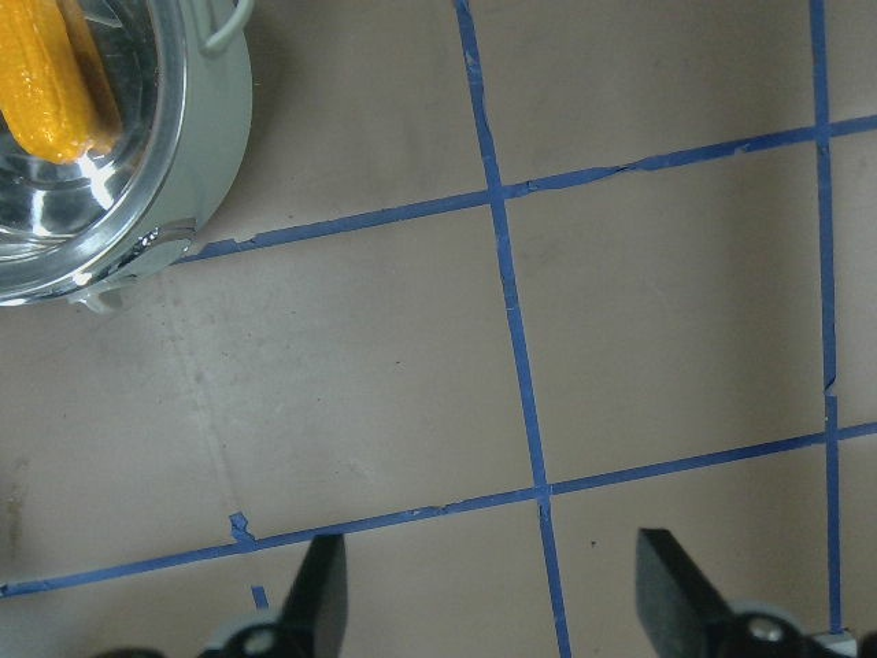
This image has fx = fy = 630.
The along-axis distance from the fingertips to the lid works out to 0.240 meters.
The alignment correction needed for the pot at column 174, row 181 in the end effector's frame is 0.151 meters to the left and 0.119 meters up.
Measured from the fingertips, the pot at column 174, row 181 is 0.264 meters away.
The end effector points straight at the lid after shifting 0.244 meters to the left and 0.108 meters up.
